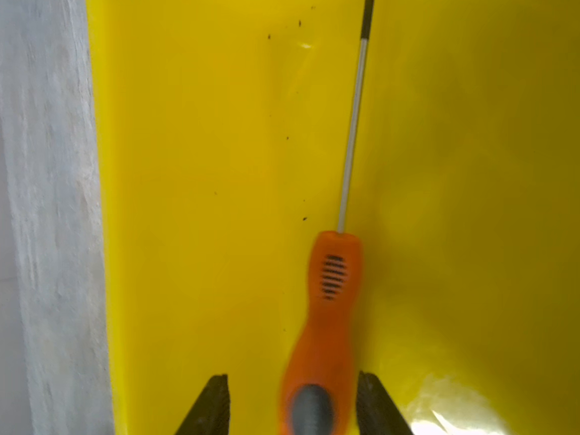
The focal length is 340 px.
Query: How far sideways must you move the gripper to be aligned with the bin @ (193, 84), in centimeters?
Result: Left by 3.7 centimeters
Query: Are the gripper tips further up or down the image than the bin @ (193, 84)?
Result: Down
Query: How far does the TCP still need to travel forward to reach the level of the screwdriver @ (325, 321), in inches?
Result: 1.1 inches
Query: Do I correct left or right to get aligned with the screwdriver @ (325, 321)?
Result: Right
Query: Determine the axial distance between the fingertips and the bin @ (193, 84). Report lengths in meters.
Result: 0.066 meters
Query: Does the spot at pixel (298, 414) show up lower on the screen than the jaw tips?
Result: Yes
